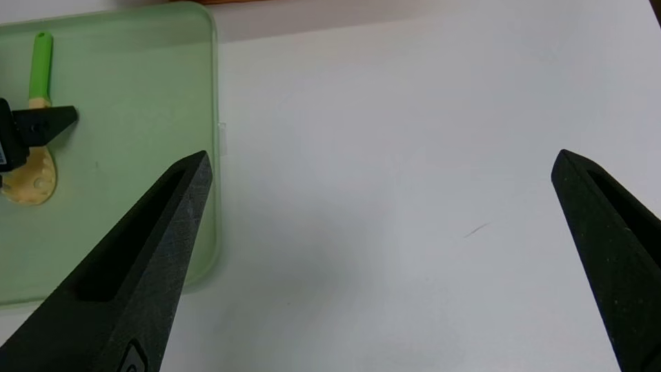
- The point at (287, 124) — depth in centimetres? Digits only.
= 38.9
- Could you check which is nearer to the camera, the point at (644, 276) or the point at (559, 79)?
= point at (644, 276)
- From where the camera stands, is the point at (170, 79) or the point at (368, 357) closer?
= point at (368, 357)
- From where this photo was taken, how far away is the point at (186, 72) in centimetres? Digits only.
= 41.2
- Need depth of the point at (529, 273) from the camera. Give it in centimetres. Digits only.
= 33.2
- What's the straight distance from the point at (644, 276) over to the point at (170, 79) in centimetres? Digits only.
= 40.6
